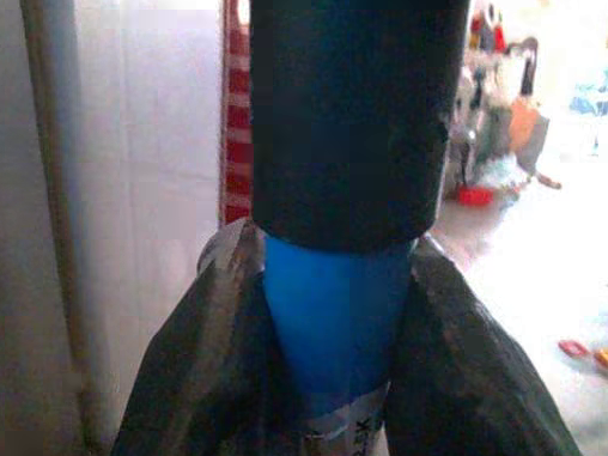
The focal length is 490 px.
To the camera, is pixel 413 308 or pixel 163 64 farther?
pixel 163 64

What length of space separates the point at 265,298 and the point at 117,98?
2.374ft

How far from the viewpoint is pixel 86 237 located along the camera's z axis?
2.725 feet

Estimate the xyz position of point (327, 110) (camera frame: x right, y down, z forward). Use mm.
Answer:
(3, -13, 56)

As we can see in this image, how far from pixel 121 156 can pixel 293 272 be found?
2.444ft

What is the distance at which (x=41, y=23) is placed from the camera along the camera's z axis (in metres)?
0.665

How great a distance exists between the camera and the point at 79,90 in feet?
2.397

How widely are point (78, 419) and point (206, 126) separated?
605 millimetres

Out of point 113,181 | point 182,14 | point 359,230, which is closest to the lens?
point 359,230

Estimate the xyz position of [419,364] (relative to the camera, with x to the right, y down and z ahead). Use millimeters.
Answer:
(15, 18, 67)

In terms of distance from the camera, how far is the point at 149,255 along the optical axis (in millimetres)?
788

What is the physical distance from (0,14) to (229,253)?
730 mm

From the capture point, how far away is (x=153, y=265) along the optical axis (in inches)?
31.10

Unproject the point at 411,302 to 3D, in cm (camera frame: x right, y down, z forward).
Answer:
(1.6, 1.1, 7.3)

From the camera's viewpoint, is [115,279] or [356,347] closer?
[356,347]

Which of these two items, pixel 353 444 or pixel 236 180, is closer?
pixel 353 444

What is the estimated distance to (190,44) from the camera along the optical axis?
631mm

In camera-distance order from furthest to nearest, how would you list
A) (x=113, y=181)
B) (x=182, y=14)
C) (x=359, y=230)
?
(x=113, y=181) > (x=182, y=14) > (x=359, y=230)

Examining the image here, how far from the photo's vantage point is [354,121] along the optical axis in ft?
0.182

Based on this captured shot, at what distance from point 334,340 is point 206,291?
19 mm

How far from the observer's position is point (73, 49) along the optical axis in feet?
2.259

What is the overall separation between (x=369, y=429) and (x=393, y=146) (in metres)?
0.048

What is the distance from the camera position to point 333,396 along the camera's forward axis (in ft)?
0.240
